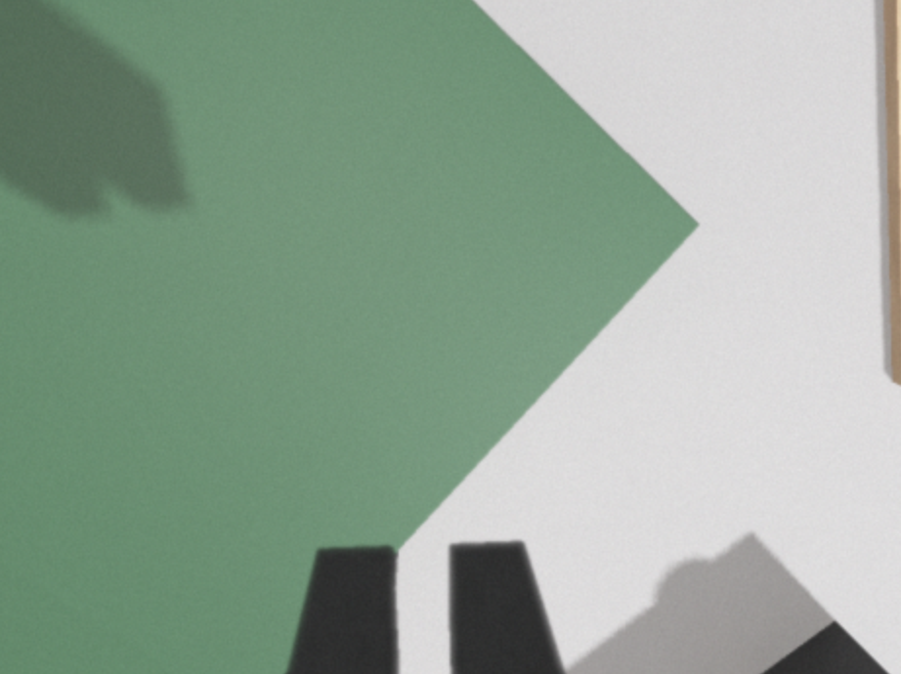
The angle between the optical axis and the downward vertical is 16°.
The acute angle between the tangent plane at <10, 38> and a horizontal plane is 0°.
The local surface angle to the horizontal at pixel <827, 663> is 90°.
